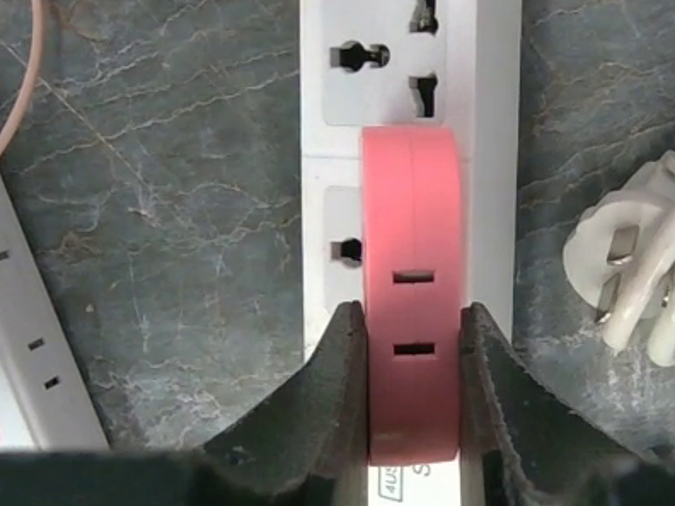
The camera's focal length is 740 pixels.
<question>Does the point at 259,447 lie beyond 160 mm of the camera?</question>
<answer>nope</answer>
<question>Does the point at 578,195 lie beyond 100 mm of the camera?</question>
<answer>yep</answer>
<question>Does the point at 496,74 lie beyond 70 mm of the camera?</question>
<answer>yep</answer>
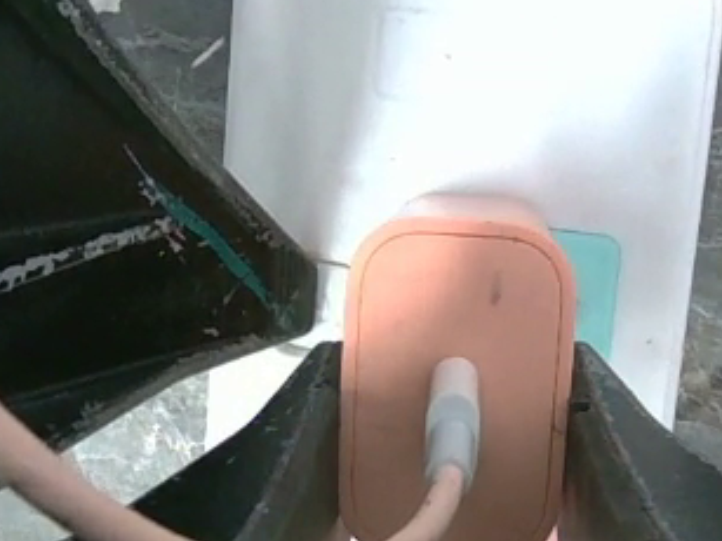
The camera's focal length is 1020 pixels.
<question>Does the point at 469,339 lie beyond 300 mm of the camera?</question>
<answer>nope</answer>
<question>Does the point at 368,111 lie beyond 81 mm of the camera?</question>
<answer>yep</answer>
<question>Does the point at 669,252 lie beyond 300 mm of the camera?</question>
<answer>nope</answer>
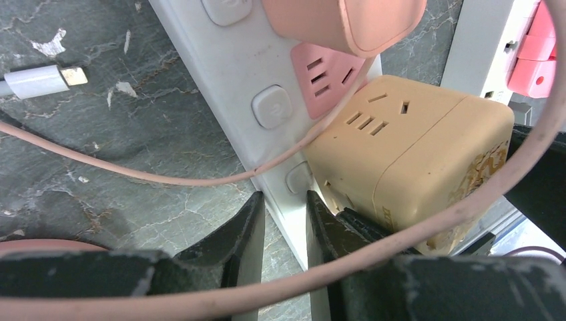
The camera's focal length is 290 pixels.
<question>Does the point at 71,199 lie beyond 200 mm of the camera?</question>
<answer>nope</answer>
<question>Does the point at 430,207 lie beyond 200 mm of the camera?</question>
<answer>nope</answer>
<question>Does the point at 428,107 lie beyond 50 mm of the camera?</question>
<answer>yep</answer>
